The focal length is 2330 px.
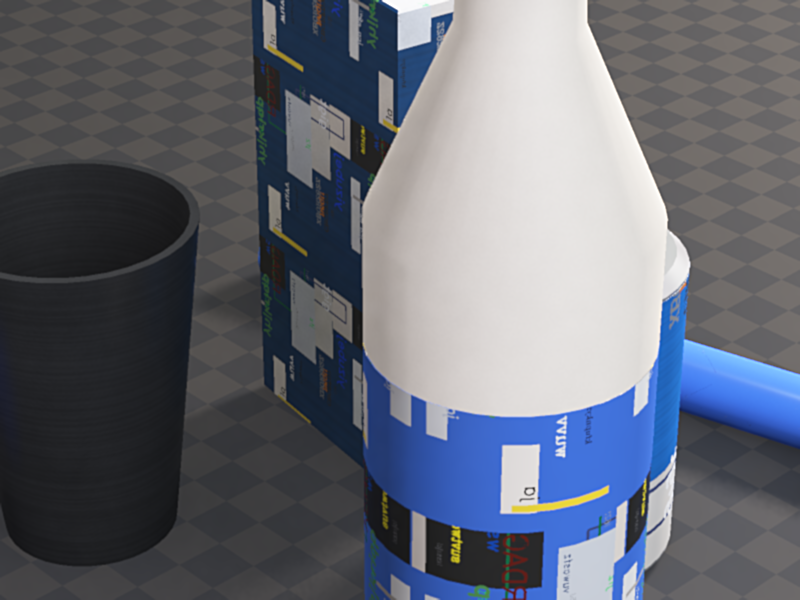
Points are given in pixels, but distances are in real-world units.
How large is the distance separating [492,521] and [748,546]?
21.4 centimetres

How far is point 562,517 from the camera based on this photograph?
0.583m

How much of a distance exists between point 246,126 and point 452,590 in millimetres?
484

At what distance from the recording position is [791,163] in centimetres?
101.6

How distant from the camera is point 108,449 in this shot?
736 mm

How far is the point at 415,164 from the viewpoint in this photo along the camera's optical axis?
55.7 cm

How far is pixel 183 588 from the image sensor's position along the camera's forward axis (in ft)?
2.468

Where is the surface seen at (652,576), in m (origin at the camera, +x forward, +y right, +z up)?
(0.758, 0.082, -0.090)

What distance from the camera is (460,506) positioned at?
22.90 inches

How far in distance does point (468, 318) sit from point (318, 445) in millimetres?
278

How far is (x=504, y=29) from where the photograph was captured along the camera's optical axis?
1.768 feet

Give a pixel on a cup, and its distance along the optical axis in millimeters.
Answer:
(93,356), 712 millimeters

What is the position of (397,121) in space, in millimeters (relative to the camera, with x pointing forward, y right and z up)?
(724, -1, 56)

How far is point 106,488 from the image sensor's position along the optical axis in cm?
74.5

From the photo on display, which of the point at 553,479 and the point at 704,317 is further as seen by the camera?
the point at 704,317

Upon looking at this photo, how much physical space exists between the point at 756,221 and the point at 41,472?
360mm

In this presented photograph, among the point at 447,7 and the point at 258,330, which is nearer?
the point at 447,7

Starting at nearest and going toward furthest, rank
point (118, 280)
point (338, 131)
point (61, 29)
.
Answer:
1. point (118, 280)
2. point (338, 131)
3. point (61, 29)
